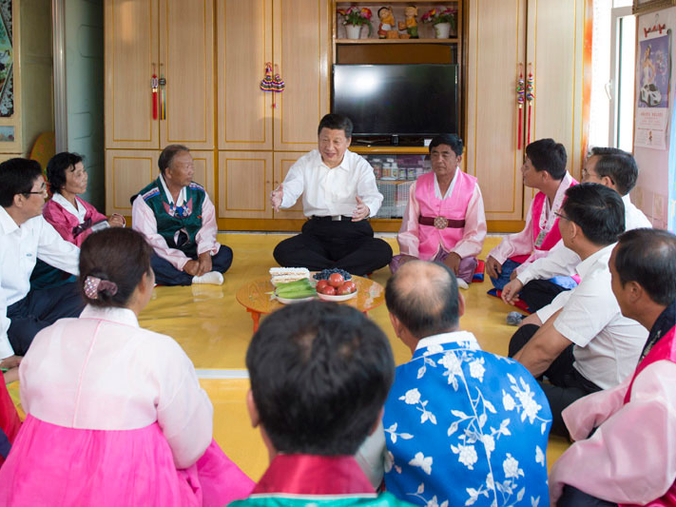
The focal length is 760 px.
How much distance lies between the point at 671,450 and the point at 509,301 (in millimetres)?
2076

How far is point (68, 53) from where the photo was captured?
258 inches

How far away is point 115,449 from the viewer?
5.47 feet

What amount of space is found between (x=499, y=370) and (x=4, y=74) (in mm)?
5772

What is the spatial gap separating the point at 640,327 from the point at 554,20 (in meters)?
4.48

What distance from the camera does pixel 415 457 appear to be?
1601 mm

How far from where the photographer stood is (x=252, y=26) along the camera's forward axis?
6.56m

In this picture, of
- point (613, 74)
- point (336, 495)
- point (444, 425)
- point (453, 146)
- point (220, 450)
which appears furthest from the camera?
point (613, 74)

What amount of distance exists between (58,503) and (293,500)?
898 millimetres

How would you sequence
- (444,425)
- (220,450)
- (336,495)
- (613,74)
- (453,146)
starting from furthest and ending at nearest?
(613,74) > (453,146) > (220,450) > (444,425) > (336,495)

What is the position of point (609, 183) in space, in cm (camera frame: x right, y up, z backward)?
(137, 35, -382)

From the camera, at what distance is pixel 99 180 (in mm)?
7261

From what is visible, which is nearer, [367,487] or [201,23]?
[367,487]

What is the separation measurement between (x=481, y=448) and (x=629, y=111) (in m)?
5.05

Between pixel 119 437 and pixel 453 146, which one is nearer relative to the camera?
pixel 119 437

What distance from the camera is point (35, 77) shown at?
21.4 feet

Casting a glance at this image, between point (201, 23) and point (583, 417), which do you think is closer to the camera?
point (583, 417)

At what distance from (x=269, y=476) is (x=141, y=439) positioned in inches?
29.3

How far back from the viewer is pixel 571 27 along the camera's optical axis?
6322mm

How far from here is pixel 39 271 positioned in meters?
3.86

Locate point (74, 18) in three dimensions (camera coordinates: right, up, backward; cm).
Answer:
(-228, 204, -663)

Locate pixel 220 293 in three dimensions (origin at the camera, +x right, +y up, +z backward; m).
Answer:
(-0.71, -0.24, -4.62)

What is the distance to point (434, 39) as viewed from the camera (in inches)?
262
